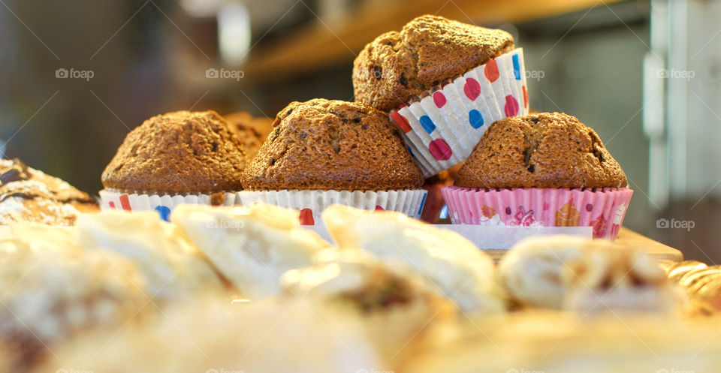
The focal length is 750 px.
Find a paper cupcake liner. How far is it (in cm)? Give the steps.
Pixel: (540, 207)
Edge pixels: (447, 204), (624, 210)
Apparent size = √((624 - 447)² + (210 - 204)²) = 177 px
Real size ≈ 6.9 cm
Depth = focal length × real size / apparent size = 750 × 6.9 / 177 = 29.2 cm
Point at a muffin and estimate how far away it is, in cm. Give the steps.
Pixel: (541, 177)
Edge pixels: (457, 175), (625, 180)
Apparent size = √((625 - 457)² + (180 - 175)²) = 168 px
Real size ≈ 6.5 cm
Depth = focal length × real size / apparent size = 750 × 6.5 / 168 = 29.0 cm
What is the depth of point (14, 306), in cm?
14.3
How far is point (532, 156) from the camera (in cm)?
28.7
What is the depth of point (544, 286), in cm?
14.6
